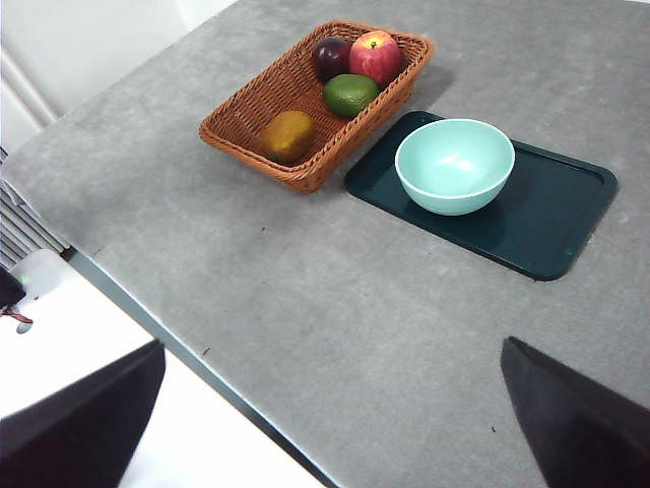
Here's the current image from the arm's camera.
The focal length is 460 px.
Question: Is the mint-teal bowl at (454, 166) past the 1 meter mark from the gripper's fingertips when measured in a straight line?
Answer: No.

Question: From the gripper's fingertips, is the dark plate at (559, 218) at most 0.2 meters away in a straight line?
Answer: No.

